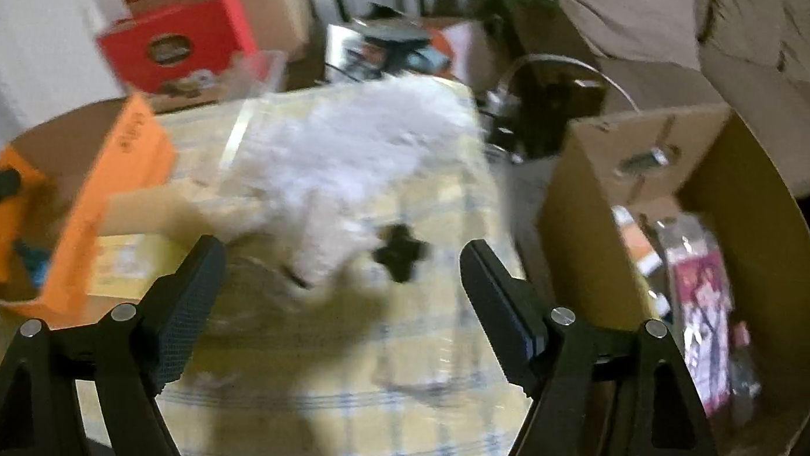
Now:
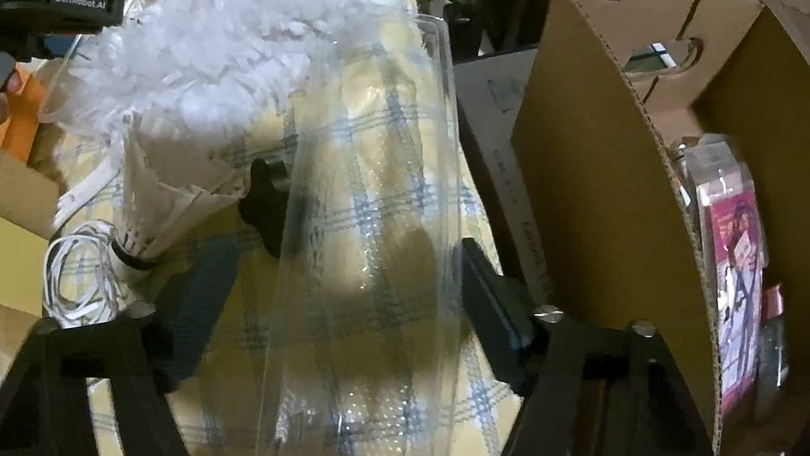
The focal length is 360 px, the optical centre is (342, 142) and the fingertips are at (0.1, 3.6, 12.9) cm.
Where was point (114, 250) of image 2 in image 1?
[287, 275]
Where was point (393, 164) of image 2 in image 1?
[468, 232]
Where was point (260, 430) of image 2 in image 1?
[382, 391]
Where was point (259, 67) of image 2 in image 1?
[387, 161]
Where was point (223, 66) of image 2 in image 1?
[366, 158]
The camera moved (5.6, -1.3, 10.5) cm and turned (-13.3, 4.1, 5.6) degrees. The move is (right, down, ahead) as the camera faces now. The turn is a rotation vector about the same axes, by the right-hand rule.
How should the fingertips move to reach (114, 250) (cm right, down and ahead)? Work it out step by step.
Match in image 1: (287, 275)
Lens distortion: too large to triangulate
Depth ≈ 14.2 cm
Right of the camera ≈ -11.0 cm
Down from the camera ≈ 5.2 cm
Offset = (right, down, depth) − fingertips = (-11.0, 5.2, 14.2) − (0.1, 3.6, 12.9) = (-11.1, 1.6, 1.3) cm
Between the fingers? no
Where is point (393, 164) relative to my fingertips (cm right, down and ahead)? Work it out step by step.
Match in image 1: (468, 232)
Lens distortion: too large to triangulate
Depth ≈ 16.7 cm
Right of the camera = (x − centre x) × depth / focal length = (393 − 342) × 16.7 / 360 = 2.4 cm
Down from the camera = (y − centre y) × depth / focal length = (164 − 142) × 16.7 / 360 = 1.0 cm
Offset = (right, down, depth) − fingertips = (2.4, 1.0, 16.7) − (0.1, 3.6, 12.9) = (2.3, -2.6, 3.8) cm
Between the fingers? no
